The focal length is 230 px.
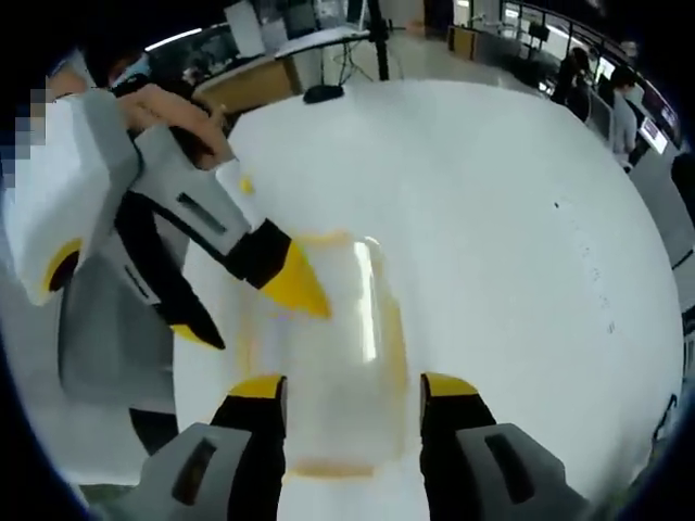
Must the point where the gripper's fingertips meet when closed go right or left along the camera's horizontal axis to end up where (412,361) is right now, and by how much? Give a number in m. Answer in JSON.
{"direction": "right", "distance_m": 0.045}

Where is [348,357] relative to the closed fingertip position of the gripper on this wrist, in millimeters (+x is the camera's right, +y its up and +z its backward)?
(-14, -29, -76)

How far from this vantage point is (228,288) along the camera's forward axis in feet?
0.828

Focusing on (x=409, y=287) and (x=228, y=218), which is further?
(x=409, y=287)

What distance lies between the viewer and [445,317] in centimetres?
20.6

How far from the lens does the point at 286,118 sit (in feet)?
1.391

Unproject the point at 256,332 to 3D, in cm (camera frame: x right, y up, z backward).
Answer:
(-10.0, -7.0, -22.4)

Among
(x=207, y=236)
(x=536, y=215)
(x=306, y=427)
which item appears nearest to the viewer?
(x=207, y=236)

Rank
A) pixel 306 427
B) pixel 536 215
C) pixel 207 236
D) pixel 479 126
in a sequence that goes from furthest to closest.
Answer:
pixel 479 126 > pixel 536 215 > pixel 306 427 > pixel 207 236

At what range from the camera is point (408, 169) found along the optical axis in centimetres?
29.7

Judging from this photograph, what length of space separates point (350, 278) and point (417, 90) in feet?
1.705

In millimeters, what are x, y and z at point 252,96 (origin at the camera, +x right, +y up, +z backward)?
(-705, 1227, -1195)

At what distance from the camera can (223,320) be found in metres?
0.234

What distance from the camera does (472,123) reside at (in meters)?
0.346

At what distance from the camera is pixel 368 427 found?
172 mm

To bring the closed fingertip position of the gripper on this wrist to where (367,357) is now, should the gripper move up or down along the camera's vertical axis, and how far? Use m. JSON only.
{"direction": "down", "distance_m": 0.029}

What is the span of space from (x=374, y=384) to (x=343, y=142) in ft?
1.155

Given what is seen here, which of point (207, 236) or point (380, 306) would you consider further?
point (380, 306)

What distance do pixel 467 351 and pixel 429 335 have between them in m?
0.042

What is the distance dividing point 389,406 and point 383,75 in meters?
0.938

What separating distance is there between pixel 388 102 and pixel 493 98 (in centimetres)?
33.1

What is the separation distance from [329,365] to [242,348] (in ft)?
0.322

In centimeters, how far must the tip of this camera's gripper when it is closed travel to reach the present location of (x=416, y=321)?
9.6

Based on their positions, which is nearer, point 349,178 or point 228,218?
point 228,218

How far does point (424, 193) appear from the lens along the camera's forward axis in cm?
27.4

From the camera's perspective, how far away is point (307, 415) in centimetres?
18.2

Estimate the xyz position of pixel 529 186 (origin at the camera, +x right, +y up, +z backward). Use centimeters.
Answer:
(28.0, 12.7, -26.4)
